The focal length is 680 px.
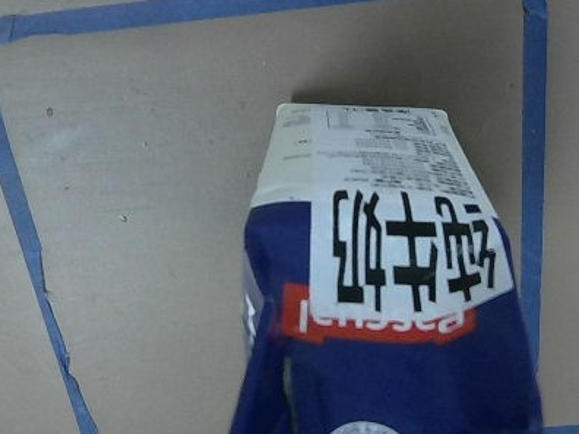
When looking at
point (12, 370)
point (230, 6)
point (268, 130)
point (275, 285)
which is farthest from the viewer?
point (12, 370)

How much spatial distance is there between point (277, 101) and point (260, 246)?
15.1 cm

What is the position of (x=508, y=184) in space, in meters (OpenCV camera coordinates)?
(0.100, -0.015, 0.303)

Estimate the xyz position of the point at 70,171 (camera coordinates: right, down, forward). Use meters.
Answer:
(-0.100, -0.021, 0.320)

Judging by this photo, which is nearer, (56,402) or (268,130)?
(268,130)

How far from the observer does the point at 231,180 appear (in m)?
0.314

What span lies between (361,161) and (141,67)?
146 millimetres

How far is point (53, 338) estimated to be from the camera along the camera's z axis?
1.182 ft

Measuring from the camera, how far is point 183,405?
1.222 feet

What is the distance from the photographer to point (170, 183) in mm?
318

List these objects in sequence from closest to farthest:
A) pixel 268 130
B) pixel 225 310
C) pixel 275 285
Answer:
1. pixel 275 285
2. pixel 268 130
3. pixel 225 310

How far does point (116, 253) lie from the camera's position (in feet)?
1.102

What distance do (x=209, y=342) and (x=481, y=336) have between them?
23.1 centimetres

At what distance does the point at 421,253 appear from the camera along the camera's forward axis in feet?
0.510

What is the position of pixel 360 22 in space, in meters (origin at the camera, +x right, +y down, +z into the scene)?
(0.030, -0.081, 0.280)

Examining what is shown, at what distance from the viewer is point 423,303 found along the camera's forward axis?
0.145 metres

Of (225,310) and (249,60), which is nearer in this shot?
(249,60)

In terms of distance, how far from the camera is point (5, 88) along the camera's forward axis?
12.03 inches

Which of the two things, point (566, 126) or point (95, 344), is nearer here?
point (566, 126)

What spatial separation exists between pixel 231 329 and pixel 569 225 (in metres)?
0.174

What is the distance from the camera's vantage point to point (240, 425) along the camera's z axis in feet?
0.429

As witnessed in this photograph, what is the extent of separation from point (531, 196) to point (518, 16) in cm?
8.2

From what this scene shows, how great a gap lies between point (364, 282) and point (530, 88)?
0.176 metres
